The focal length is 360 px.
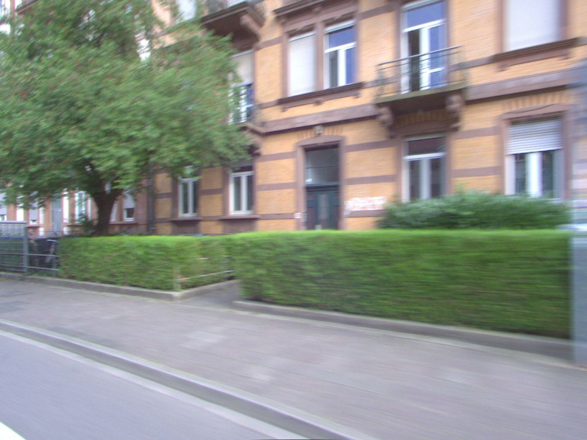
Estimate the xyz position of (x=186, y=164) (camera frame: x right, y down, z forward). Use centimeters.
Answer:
(-252, -125, 851)

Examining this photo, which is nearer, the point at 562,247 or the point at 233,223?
the point at 562,247

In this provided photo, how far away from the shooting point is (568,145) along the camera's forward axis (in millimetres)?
8378

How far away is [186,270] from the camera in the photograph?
7.30m

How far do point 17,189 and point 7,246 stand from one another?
5126mm

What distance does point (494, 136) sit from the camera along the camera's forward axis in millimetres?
9062

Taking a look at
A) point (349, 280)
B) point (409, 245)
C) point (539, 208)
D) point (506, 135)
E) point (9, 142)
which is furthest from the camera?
point (506, 135)

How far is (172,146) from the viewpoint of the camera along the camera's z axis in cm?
777

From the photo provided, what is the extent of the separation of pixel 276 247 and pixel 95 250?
5.23m

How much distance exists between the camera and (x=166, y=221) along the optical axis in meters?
14.4

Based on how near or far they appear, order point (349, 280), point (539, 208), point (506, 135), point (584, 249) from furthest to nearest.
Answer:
point (506, 135) → point (539, 208) → point (349, 280) → point (584, 249)

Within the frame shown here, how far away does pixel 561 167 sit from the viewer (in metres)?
8.64

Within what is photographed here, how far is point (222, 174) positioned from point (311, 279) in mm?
8627

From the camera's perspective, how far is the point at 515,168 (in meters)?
9.28

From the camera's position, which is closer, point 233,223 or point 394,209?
point 394,209

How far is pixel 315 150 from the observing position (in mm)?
11699

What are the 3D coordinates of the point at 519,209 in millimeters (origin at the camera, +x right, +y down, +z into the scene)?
(4564, -191, 7254)

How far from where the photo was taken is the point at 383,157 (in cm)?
1038

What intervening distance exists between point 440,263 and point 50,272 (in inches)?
417

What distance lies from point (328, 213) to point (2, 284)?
9347 mm

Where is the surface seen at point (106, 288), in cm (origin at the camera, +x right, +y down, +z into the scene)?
(-424, 151, 818)

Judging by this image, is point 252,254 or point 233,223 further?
point 233,223

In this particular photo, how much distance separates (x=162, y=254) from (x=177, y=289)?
2.43 ft
